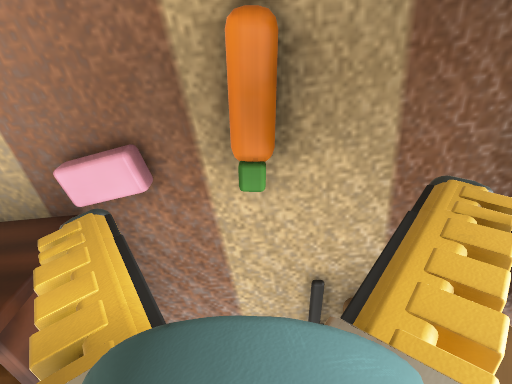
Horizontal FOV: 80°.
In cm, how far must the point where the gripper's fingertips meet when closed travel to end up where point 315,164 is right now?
8.0

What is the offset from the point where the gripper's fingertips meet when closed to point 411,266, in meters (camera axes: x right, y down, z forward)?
(0.033, 0.004, -0.048)

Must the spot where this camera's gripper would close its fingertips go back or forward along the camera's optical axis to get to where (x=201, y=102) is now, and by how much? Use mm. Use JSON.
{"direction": "forward", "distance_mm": 50}

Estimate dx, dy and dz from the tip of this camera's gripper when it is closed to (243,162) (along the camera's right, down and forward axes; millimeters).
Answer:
(-10, -29, 45)

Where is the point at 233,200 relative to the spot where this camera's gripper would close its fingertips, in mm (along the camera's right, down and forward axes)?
(-18, -8, 83)

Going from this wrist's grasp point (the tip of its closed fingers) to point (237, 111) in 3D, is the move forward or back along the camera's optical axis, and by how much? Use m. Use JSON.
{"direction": "forward", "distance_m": 0.030}

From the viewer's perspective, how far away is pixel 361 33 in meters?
0.15

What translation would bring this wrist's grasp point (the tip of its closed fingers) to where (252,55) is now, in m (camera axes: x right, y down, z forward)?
(-0.005, -0.073, 0.016)

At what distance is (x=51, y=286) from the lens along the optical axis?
83 mm

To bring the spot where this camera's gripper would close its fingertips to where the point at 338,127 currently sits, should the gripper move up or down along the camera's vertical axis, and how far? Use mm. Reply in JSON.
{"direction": "up", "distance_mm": 50}

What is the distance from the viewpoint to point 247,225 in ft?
0.69

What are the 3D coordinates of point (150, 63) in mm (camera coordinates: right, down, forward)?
(-55, -67, 158)

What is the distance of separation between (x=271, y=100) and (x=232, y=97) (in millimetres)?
19

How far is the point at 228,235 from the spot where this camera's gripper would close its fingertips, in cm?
10.4

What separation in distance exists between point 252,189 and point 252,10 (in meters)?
0.09

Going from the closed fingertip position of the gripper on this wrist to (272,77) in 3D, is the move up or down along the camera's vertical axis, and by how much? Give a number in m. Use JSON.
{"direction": "up", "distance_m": 0.067}

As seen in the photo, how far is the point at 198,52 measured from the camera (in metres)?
0.15

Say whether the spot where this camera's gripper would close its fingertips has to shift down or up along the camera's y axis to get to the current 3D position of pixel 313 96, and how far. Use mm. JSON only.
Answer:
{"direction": "up", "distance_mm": 65}

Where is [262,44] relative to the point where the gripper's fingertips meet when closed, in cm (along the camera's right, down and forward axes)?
(0.0, -7.7, 1.4)

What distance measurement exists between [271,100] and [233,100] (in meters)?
0.02
